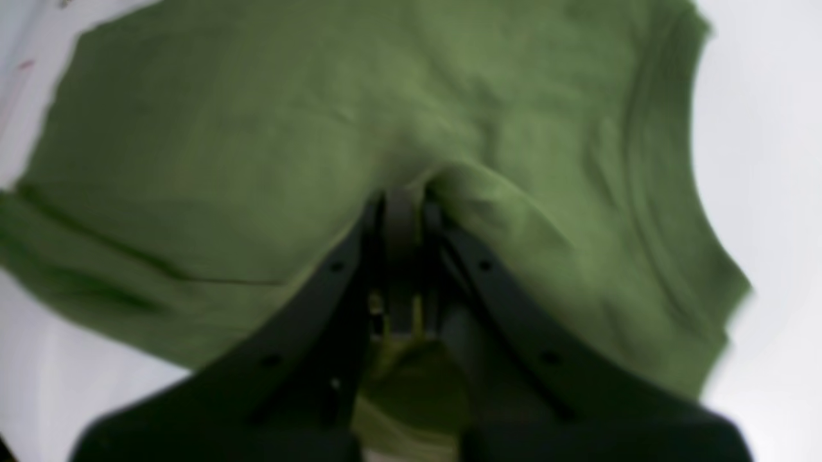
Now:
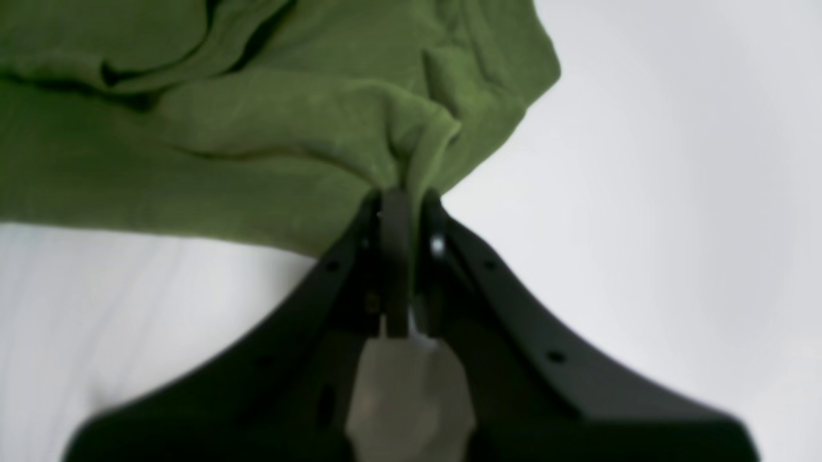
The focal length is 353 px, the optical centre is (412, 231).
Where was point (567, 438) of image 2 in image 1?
on the gripper
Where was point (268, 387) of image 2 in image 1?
on the gripper
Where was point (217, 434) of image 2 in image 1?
on the gripper
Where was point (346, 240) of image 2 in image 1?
on the gripper
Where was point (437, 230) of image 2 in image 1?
on the gripper
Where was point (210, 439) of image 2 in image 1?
on the gripper
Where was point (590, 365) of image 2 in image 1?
on the gripper
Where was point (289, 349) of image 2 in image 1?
on the gripper
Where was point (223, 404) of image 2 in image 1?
on the gripper
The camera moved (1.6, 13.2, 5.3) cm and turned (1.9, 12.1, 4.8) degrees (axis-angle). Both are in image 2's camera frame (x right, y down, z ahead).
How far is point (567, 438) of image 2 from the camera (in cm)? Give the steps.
In image 1: it moves with the camera, so can't triangulate
Depth ≈ 3.8 cm
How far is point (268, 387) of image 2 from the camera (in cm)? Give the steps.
In image 1: it moves with the camera, so can't triangulate
Depth ≈ 5.1 cm
